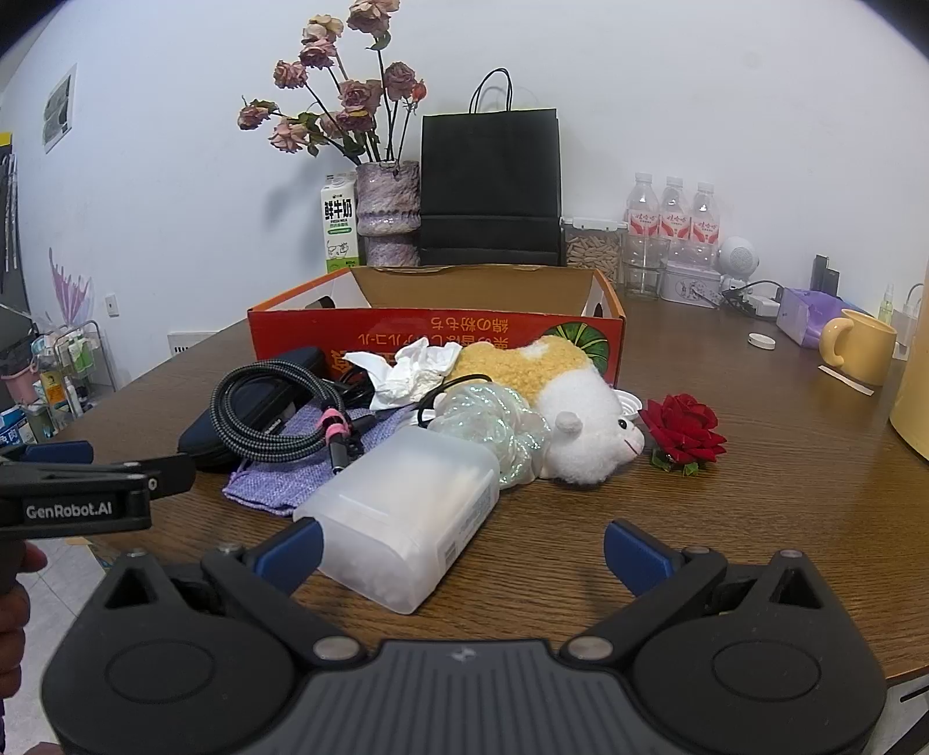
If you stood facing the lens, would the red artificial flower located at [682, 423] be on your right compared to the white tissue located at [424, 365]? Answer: No.
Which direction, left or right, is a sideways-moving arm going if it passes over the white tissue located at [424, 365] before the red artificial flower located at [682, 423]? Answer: Right.
